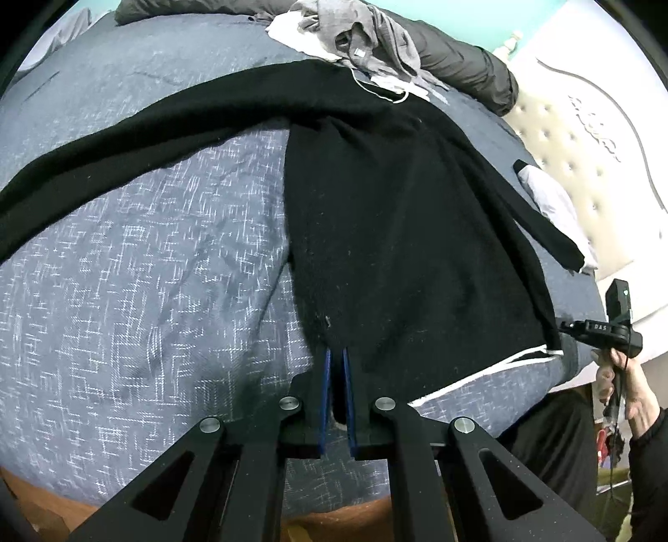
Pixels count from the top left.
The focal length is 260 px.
> Distance from the surface at (x=401, y=152) to the surface at (x=540, y=168)? Use millimeters.
957
> Distance from camera: which is greater, the surface at (x=411, y=244) or the surface at (x=166, y=392)?
surface at (x=411, y=244)
> Along the optical axis, what's the offset from the surface at (x=151, y=374) to the surface at (x=540, y=168)? Use millimeters.
627
> Calculate the distance from the surface at (x=166, y=392) to the surface at (x=290, y=241). Use millimeters.
147
